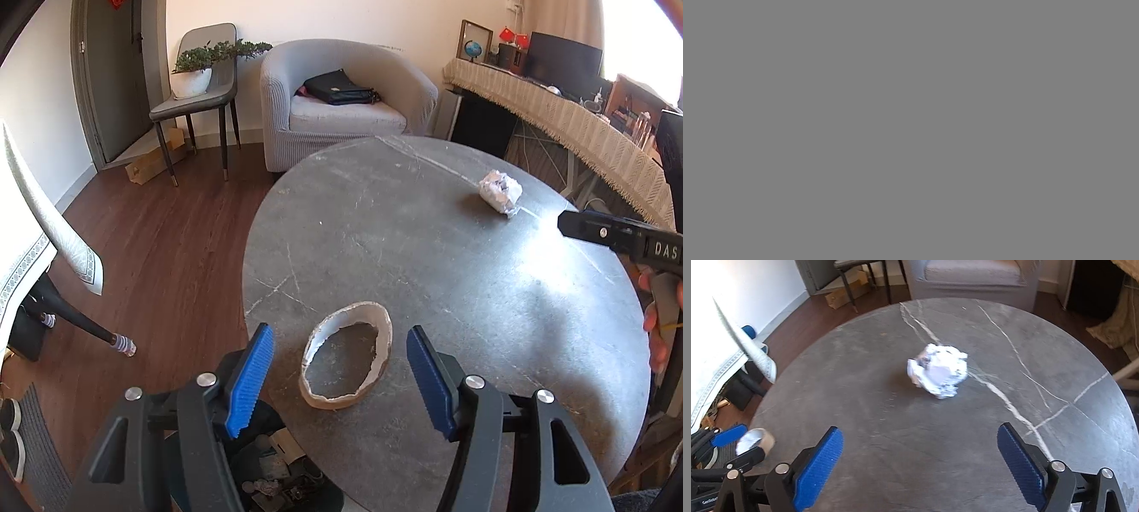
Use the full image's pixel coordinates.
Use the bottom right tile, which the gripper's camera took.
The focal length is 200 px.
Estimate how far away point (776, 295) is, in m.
1.634
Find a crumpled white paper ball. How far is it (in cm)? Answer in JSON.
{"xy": [939, 373], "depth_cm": 18.0}
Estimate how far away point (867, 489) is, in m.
0.141
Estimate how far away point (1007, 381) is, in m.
0.194
